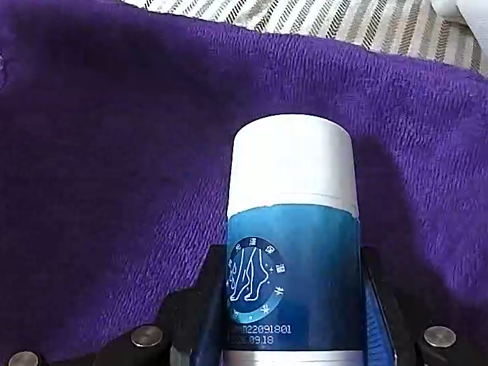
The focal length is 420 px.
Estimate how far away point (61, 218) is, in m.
0.137
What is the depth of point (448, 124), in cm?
11.4
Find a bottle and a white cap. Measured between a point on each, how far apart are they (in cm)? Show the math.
Bottle: pixel (293, 288), depth ≈ 9.0 cm
White cap: pixel (293, 157), depth ≈ 10.6 cm
Difference in the image plane ≈ 2.9 cm
Depth difference = 10.6 - 9.0 = 1.6 cm
Total distance = sqrt(difference in the image plane^2 + depth difference^2) = sqrt(2.9^2 + 1.6^2) = 3.3 cm
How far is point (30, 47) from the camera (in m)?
0.159
